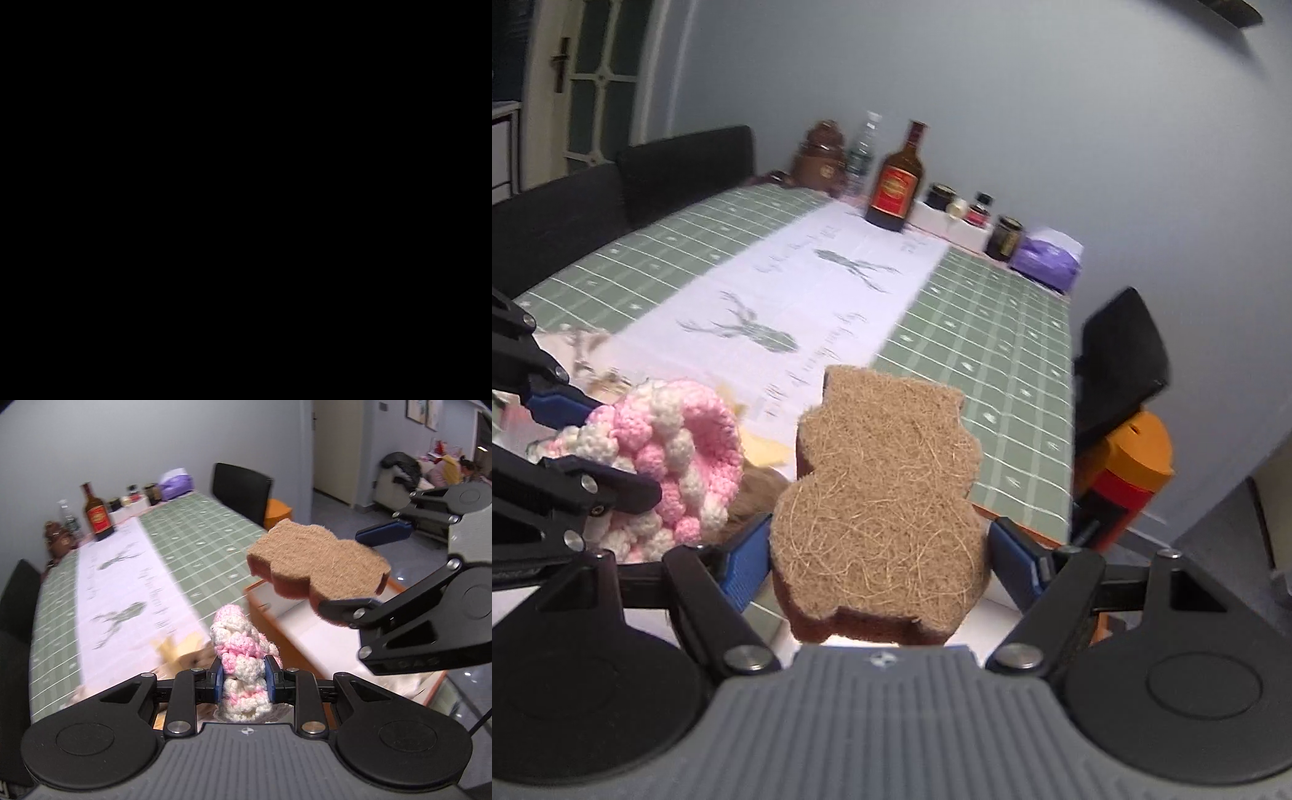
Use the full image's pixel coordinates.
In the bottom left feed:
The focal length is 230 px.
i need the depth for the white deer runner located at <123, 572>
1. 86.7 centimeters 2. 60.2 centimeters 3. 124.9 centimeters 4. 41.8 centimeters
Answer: 2.
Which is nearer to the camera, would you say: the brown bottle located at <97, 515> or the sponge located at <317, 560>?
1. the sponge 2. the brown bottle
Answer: 1.
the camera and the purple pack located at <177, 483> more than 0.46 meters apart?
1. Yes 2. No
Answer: 1.
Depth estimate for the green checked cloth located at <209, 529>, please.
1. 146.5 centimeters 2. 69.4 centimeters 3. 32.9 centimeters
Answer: 2.
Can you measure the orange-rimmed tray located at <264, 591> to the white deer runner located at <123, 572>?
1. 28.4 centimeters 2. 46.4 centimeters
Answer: 2.
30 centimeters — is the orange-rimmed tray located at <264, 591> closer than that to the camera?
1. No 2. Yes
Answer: 1.
